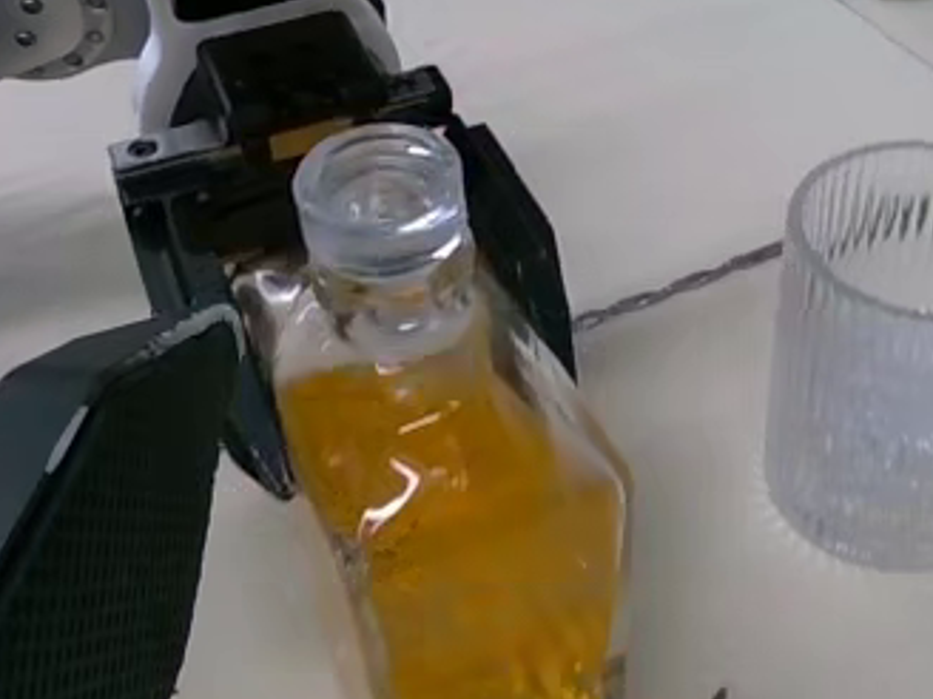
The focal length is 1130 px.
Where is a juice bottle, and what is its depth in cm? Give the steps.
Location: (462, 478)
Edges: (320, 524), (602, 435)
Size in the image = √((602 − 320)² + (524 − 435)²) = 296 px
Physical size ≈ 5.0 cm
Distance = focal length × physical size ÷ size in the image = 1130 × 5.0 ÷ 296 = 19.1 cm
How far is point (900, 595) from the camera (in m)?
0.290
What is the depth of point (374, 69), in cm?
24.9
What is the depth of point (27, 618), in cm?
6.2
